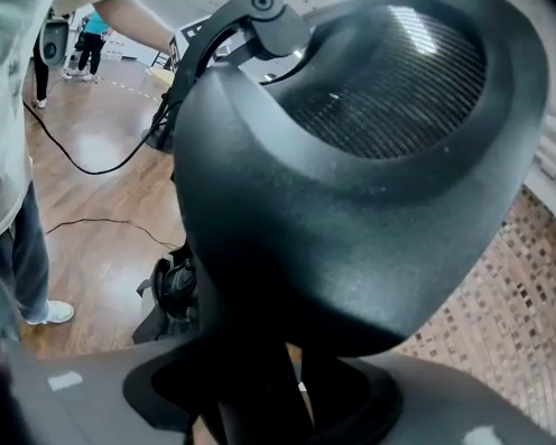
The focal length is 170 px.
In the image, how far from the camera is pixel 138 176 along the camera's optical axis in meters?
1.233

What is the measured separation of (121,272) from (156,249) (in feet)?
0.966

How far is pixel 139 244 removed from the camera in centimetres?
91.3

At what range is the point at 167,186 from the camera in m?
1.432

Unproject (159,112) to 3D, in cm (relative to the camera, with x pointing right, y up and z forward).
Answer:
(-140.9, 142.0, 166.7)

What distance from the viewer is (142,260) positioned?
87.2 centimetres

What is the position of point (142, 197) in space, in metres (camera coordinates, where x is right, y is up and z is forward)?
(-1.094, 0.237, 1.152)

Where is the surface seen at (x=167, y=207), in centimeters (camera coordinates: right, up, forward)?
(-93.8, 14.9, 128.6)

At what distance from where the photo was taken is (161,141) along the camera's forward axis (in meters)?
1.665

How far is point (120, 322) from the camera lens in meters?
0.566

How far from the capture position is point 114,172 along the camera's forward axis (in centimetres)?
106.1

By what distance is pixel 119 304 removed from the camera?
617 millimetres

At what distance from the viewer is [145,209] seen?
1.110 m
